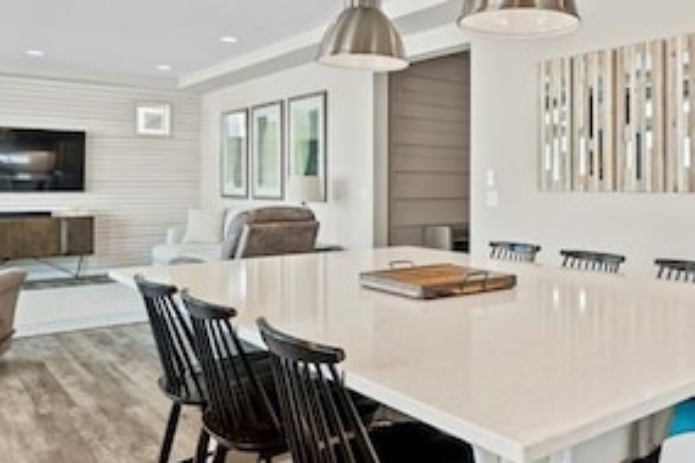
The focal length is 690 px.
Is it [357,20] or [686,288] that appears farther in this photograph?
[357,20]

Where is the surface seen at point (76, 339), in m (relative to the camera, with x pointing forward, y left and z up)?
(5.94, 2.01, -0.81)

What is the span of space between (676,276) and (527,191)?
149 cm

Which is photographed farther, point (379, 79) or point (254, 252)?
point (379, 79)

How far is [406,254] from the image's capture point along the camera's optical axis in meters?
3.67

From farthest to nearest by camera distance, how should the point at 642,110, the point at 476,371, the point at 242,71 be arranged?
1. the point at 242,71
2. the point at 642,110
3. the point at 476,371

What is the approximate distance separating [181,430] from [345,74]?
4.35 metres

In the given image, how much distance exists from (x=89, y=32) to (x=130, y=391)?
4085 mm

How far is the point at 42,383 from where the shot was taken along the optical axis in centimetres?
476

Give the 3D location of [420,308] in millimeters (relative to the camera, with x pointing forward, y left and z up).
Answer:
(2200, -245, -237)

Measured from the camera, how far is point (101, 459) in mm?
3467

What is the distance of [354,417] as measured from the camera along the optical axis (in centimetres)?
147

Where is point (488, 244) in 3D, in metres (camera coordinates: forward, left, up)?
(4.57, -0.97, -0.08)

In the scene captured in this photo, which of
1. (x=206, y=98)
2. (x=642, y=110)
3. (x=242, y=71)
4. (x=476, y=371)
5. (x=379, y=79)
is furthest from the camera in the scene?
(x=206, y=98)

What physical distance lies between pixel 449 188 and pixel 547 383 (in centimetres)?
624

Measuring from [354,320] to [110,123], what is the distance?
894cm

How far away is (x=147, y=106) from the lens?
34.1 feet

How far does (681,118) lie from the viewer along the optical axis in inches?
134

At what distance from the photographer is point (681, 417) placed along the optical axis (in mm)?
1552

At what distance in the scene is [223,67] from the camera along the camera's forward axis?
859cm

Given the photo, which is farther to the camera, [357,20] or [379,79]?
[379,79]

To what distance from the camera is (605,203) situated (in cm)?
393

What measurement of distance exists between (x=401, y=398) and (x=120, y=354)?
4.41 m
